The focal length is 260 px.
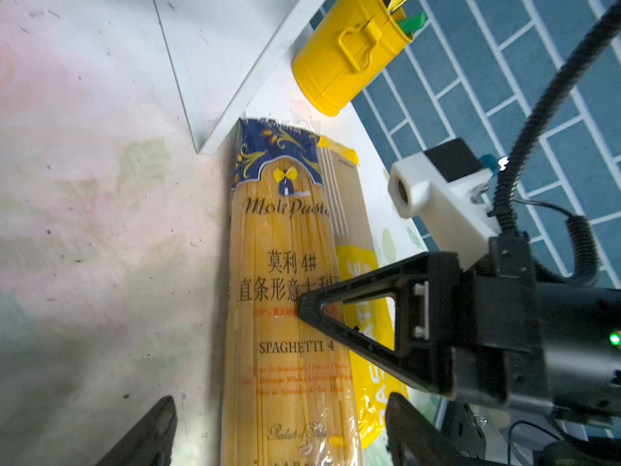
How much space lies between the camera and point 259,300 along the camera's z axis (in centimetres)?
15.2

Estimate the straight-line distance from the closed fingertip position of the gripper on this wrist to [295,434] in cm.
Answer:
5.4

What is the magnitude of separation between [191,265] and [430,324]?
0.144m

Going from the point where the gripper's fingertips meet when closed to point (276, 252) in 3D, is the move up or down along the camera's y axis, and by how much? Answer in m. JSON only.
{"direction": "up", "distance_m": 0.045}

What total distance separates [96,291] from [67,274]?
0.050 ft

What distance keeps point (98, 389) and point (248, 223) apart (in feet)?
0.380

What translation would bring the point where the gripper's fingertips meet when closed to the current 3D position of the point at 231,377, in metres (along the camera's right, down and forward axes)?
(-0.032, 0.016, 0.046)

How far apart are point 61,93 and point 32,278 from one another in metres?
0.111

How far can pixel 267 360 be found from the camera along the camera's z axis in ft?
0.454

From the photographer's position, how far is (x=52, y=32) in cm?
16.2

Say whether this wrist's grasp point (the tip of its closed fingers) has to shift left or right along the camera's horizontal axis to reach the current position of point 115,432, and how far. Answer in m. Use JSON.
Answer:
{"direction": "left", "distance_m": 0.083}

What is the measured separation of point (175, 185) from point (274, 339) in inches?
4.88

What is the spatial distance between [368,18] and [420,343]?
310 mm

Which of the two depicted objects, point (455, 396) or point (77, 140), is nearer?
point (455, 396)

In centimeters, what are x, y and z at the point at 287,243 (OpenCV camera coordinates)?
(-1.7, 0.8, 17.3)

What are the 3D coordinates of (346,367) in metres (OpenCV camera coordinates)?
(0.021, 0.075, 0.152)

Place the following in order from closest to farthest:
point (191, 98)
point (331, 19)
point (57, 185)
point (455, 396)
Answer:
point (455, 396) → point (57, 185) → point (191, 98) → point (331, 19)

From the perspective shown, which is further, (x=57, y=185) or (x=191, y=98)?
(x=191, y=98)

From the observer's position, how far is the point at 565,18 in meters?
0.376

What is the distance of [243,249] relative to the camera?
16.5 cm

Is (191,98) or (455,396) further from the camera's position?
(191,98)

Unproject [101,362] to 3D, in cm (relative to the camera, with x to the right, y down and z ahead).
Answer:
(-10.6, 6.1, 11.7)

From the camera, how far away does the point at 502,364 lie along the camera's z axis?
0.334 feet

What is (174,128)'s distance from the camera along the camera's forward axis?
200mm

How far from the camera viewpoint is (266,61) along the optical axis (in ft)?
0.499

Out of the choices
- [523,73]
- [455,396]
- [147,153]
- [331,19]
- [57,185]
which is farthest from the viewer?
[523,73]

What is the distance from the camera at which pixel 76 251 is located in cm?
12.7
